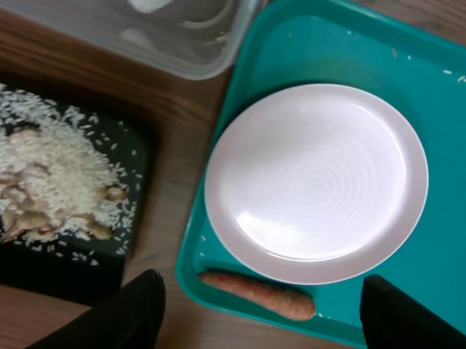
Q: Does the plate seen at (317, 175) stretch wider than 33 centimeters?
A: No
